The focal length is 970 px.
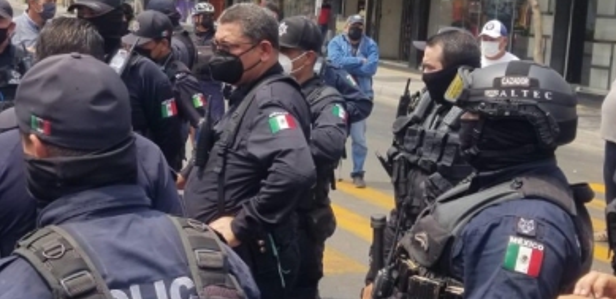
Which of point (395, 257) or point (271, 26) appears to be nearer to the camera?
point (395, 257)

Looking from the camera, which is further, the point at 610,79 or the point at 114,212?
the point at 610,79

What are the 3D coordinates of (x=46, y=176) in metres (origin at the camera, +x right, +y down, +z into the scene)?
(-0.58, 0.06, 2.10)

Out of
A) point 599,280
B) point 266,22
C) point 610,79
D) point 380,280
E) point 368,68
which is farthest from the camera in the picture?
point 610,79

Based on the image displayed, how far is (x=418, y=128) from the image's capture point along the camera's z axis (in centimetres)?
524

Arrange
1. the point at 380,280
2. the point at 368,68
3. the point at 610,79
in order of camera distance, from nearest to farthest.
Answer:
the point at 380,280, the point at 368,68, the point at 610,79

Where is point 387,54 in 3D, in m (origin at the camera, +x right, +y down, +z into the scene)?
(2.27, -2.76, 28.37)

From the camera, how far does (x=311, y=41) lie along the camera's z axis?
5493 mm

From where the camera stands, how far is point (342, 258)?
7.77 metres

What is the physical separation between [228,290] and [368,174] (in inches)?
370

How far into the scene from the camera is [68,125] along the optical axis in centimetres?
210

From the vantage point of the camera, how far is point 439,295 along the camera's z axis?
3.13m

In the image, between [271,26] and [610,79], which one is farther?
[610,79]

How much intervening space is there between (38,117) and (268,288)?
2348mm

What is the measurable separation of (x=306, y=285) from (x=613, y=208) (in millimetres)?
1614

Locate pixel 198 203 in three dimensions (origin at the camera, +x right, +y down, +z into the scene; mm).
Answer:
(-489, 242, 4323)

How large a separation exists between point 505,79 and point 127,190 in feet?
4.79

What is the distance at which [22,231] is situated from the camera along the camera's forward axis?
2.87m

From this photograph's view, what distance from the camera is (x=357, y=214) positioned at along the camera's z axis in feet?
30.4

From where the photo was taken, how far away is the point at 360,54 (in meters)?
11.0

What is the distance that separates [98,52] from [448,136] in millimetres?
1855

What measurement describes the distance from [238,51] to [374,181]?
672 cm

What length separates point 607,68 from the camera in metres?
21.1
